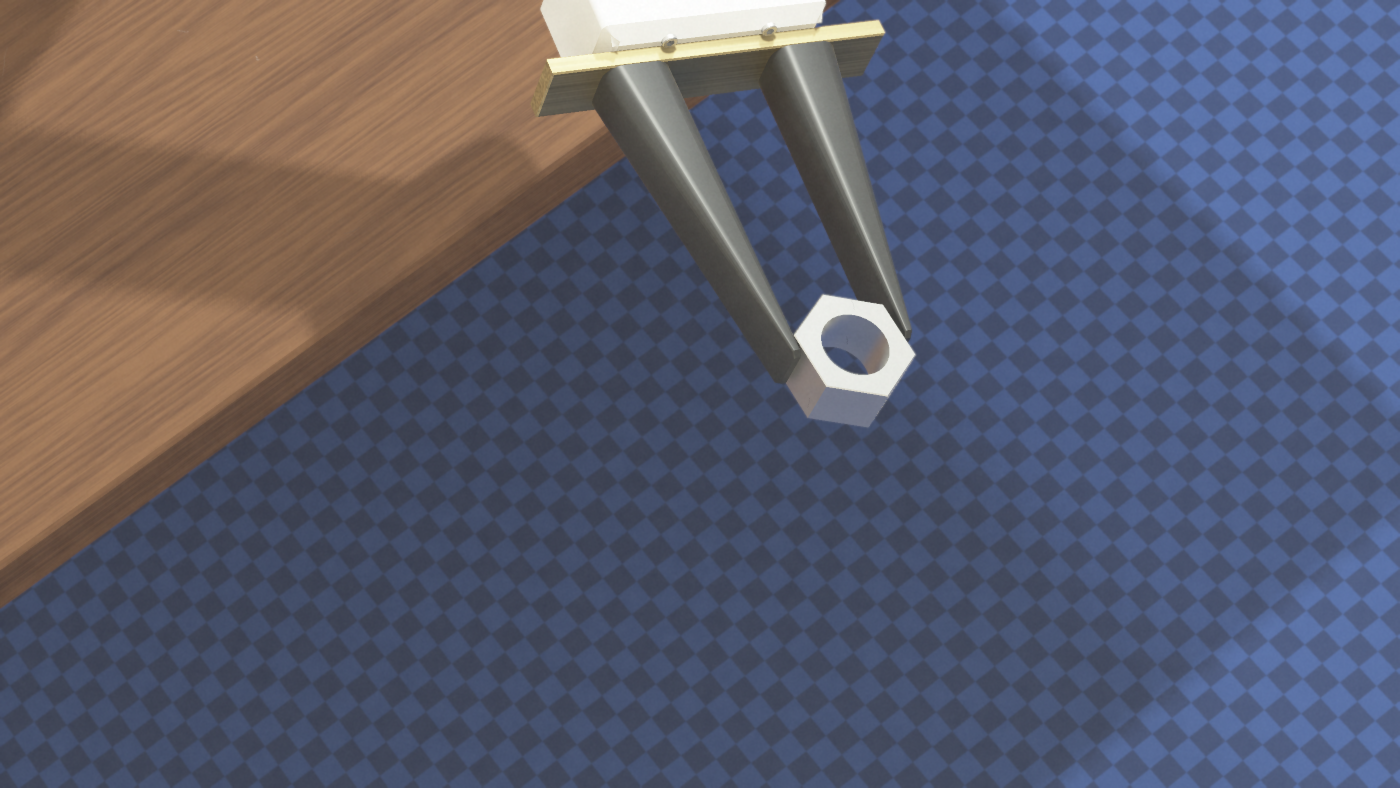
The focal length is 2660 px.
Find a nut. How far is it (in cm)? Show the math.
Position in the image: (859, 338)
Opposite edges: (807, 417), (881, 305)
Size in the image = √((881 - 807)² + (417 - 305)²) = 134 px
True size ≈ 4.0 cm
Depth = focal length · true size / size in the image = 2660 · 4.0 / 134 = 79.4 cm
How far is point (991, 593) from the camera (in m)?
1.613
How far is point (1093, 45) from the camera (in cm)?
175.3
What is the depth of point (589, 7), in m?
0.794
